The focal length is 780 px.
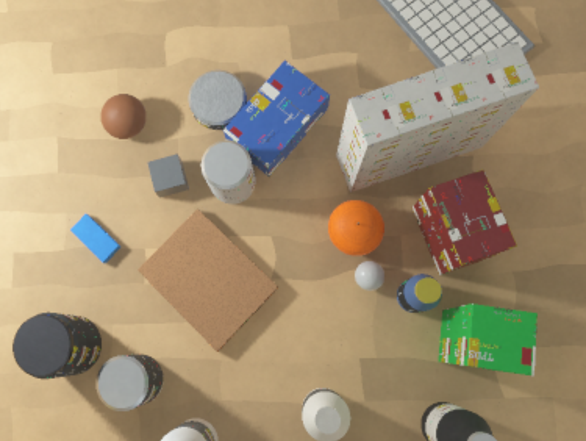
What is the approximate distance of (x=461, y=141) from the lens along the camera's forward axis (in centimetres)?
103.8

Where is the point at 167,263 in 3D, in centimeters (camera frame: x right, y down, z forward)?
(-17.5, 6.0, 109.9)

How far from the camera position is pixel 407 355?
1.102 m

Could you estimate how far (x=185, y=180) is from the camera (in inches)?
43.41

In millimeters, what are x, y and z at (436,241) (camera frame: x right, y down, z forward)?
(185, 25, 1052)

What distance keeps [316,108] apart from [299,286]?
0.818 feet

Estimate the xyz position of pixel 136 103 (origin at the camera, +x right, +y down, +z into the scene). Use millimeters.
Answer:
(-224, -166, 1099)

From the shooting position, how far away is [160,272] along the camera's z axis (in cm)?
109.7

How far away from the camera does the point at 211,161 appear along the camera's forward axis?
101.7 cm

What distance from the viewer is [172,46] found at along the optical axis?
116.9 centimetres

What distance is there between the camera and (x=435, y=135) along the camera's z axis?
0.934 meters

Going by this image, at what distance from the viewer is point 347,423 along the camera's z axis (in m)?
0.993

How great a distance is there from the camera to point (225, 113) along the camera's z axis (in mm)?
1116

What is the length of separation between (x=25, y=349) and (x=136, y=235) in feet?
0.792
